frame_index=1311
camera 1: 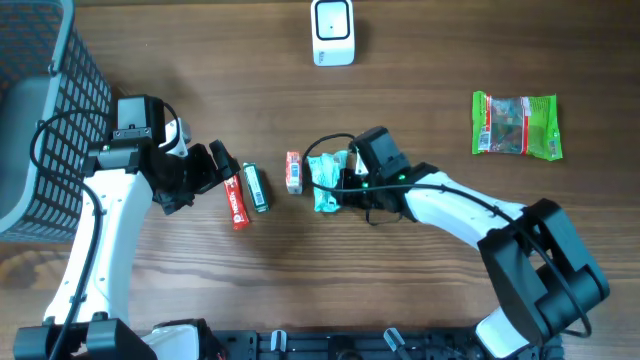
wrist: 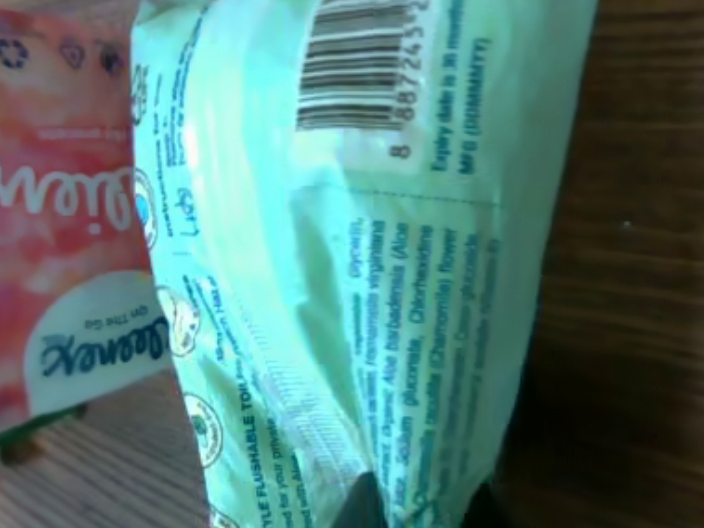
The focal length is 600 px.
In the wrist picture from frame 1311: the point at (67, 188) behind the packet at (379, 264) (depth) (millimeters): 45
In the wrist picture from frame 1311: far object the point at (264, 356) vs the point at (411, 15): point at (264, 356)
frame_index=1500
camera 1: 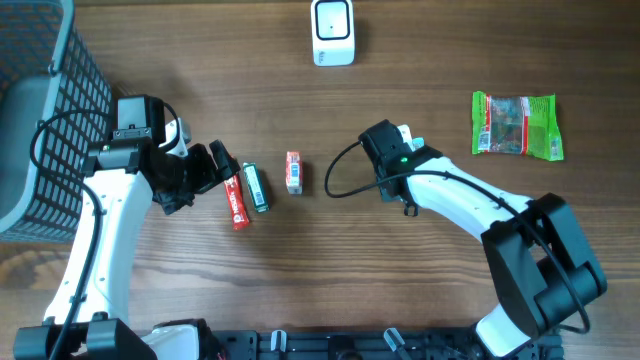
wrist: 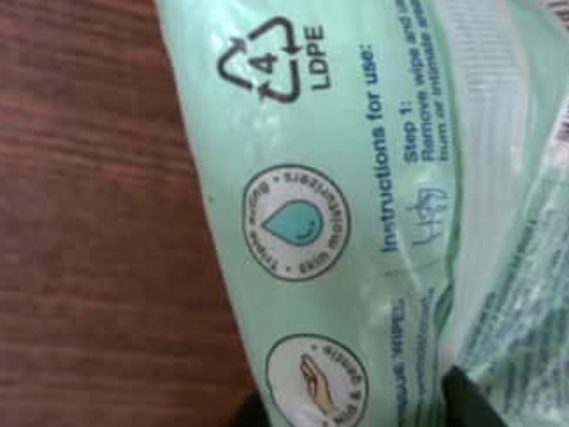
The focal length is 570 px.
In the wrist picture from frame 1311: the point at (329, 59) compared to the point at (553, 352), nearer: point at (329, 59)
